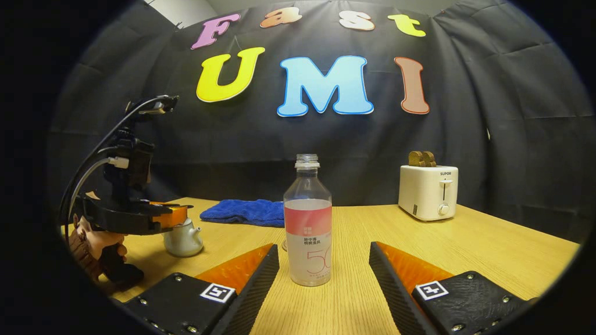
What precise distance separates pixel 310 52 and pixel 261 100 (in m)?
0.31

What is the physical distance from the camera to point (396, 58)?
1.920 feet

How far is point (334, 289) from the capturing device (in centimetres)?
19.5

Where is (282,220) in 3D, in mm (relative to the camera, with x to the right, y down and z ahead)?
(-42, 152, 457)

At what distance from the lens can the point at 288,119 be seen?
2.156 ft

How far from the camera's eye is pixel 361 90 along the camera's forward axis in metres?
0.62

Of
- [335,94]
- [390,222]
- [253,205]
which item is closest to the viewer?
[390,222]

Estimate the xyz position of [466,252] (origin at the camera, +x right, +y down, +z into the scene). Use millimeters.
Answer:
(292, 177, 195)

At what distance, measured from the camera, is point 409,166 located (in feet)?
1.67

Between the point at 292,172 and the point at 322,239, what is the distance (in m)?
0.48

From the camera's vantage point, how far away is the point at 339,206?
2.153 feet

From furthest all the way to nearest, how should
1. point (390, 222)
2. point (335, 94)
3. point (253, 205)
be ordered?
point (335, 94)
point (253, 205)
point (390, 222)

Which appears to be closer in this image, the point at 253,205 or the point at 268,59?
the point at 253,205

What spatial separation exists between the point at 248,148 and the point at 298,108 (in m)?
0.25

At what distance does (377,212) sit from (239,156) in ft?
1.79

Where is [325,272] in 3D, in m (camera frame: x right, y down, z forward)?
(0.031, 0.155, 0.206)

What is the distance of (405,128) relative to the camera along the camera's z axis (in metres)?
0.60

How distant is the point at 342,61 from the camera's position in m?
0.62

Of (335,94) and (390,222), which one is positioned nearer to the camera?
(390,222)

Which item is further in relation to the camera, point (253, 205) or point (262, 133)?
point (262, 133)

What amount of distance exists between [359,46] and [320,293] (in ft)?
2.98

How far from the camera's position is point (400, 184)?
0.57 metres

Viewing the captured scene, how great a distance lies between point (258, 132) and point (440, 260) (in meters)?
0.69
